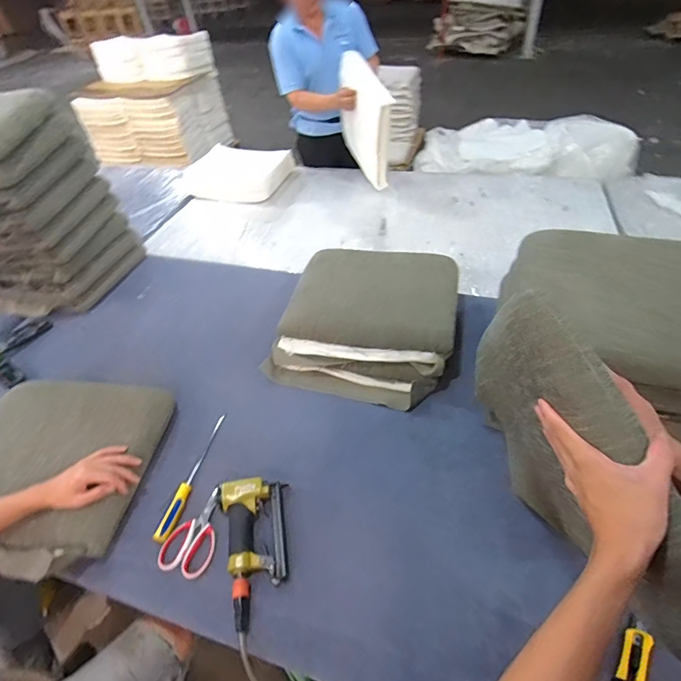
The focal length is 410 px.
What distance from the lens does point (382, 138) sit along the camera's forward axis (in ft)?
6.54

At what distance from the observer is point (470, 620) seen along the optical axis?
684 millimetres

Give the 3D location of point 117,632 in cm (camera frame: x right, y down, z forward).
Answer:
(-71.8, 93.9, 132.0)

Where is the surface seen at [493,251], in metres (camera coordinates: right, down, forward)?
(0.627, -0.366, 1.681)

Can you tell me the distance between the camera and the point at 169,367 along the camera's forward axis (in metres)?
1.15

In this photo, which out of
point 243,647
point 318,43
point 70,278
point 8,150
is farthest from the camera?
point 318,43

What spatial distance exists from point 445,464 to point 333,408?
0.974ft

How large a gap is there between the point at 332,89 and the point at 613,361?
208.8 cm

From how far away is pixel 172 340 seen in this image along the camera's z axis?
1226 millimetres

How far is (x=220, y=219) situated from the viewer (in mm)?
2218

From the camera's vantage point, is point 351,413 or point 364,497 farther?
point 351,413

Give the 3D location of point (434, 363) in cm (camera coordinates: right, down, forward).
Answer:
(22.6, 5.5, 98.9)

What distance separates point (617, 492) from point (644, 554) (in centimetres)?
5.3

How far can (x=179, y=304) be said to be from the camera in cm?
132.7

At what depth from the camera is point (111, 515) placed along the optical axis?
2.692 ft

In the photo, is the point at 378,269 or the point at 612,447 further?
the point at 378,269

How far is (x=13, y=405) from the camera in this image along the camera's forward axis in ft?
3.42

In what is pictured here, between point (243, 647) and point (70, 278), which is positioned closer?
point (243, 647)

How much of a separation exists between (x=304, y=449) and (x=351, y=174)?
194.6 centimetres

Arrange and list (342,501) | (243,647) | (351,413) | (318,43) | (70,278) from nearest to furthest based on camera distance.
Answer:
(243,647) → (342,501) → (351,413) → (70,278) → (318,43)

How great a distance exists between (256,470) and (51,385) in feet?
2.05

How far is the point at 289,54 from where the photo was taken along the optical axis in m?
2.15

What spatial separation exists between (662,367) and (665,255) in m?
0.34
